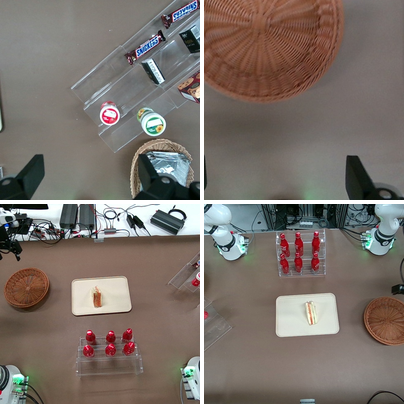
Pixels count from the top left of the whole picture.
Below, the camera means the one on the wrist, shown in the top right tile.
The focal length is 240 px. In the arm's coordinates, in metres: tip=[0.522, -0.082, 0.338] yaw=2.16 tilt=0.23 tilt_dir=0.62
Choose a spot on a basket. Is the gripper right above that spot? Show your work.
Basket: pixel (257, 18)
Going straight down, the gripper lands at: (286, 44)
Error right in the picture ≈ -0.054 m
Error up in the picture ≈ 0.049 m
Picture right, in the arm's axes = (cos(yaw), sin(yaw)) = (cos(2.16), sin(2.16)) = (-0.556, 0.831)
Picture up, in the arm's axes = (-sin(yaw), cos(yaw)) = (-0.831, -0.556)
Move = error right × picture right + error up × picture up = -0.054 × (-0.556, 0.831) + 0.049 × (-0.831, -0.556) = (-0.011, -0.072) m
Goal = tip + move = (0.522, -0.082) + (-0.011, -0.072) = (0.511, -0.154) m
Length of the move = √((-0.011)² + (-0.072)²) = 0.073 m
Lined up (within 0.02 m)? 0.073 ≥ 0.02, so no
